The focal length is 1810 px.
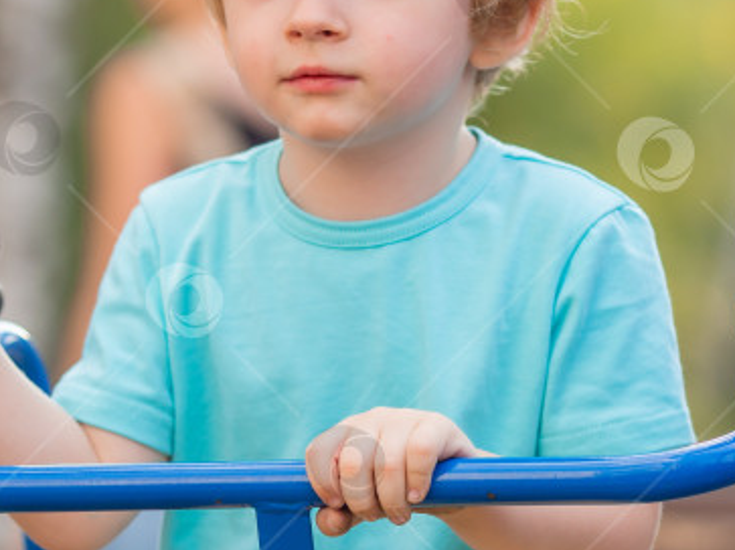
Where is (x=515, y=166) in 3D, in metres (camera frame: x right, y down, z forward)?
(0.14, -0.10, 1.69)

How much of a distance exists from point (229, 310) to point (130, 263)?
0.13 m

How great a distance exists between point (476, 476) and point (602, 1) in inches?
489

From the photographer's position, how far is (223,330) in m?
1.65

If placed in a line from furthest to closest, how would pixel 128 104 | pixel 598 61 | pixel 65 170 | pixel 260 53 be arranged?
pixel 598 61
pixel 65 170
pixel 128 104
pixel 260 53

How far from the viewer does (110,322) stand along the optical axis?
5.56ft

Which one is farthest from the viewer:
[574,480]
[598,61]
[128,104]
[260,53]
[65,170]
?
[598,61]

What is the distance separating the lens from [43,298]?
4.82m

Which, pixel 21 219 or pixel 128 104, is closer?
pixel 128 104

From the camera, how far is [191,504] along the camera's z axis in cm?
125

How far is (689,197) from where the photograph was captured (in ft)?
55.5

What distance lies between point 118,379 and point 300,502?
0.44 metres

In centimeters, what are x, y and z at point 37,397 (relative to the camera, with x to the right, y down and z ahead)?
(-29, 11, 157)

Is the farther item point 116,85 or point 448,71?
point 116,85

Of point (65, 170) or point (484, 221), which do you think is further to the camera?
point (65, 170)

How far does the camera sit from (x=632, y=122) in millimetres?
14121

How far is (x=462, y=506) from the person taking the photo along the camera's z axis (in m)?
1.24

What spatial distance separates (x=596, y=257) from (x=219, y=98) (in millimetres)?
1353

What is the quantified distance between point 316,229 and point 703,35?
1339cm

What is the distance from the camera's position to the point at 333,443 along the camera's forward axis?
125cm

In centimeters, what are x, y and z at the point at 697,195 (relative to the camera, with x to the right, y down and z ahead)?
(302, -73, 1664)

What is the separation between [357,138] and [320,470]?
17.1 inches

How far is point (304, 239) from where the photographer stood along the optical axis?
1657 mm
